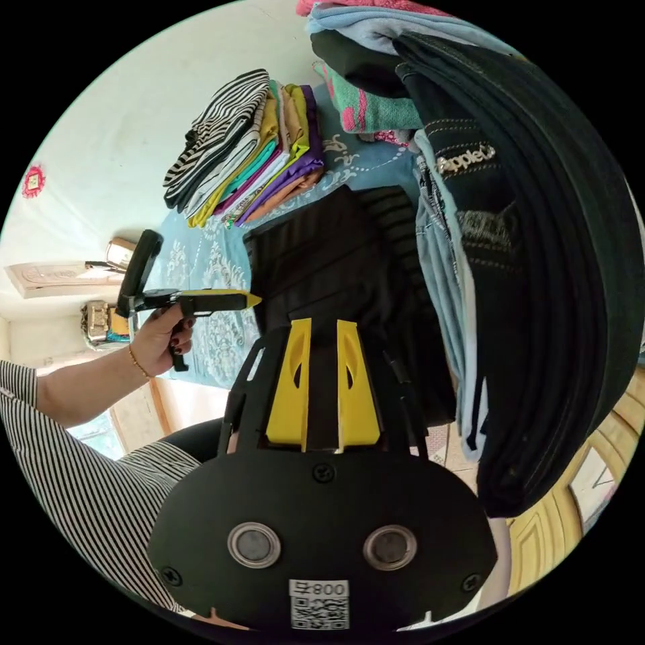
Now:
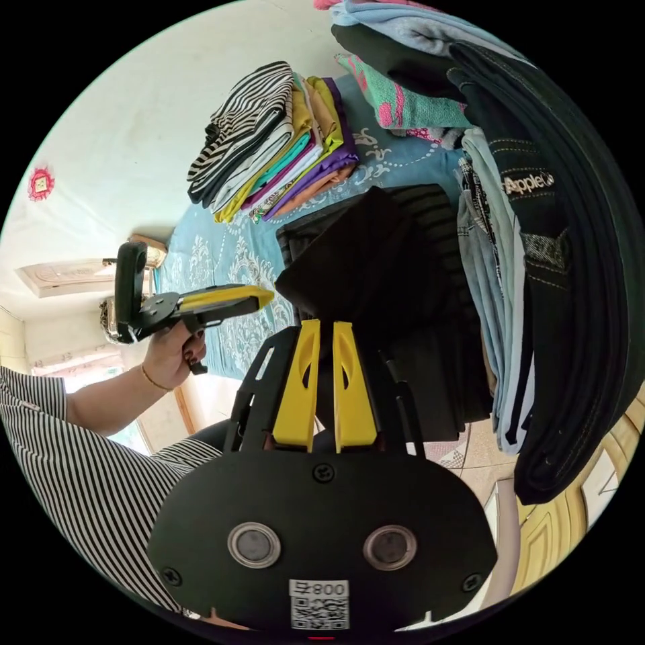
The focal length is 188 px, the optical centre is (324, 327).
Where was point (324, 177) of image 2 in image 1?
[291, 183]
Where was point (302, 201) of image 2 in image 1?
[272, 207]
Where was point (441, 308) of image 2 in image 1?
[399, 308]
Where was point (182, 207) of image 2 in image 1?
[160, 212]
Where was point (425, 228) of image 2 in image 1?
[384, 230]
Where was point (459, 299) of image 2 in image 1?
[419, 299]
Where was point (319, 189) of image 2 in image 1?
[288, 194]
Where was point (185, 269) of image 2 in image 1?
[163, 273]
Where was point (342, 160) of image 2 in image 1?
[308, 166]
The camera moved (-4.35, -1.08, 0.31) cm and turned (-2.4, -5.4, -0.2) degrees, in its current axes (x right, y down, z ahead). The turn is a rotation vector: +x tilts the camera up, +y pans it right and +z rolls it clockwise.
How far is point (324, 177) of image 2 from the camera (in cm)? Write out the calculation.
In image 1: (291, 183)
Lens distortion: too large to triangulate
Depth ≈ 36.4 cm
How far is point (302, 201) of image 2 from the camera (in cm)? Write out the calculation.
In image 1: (272, 207)
Lens distortion: too large to triangulate
Depth ≈ 45.3 cm
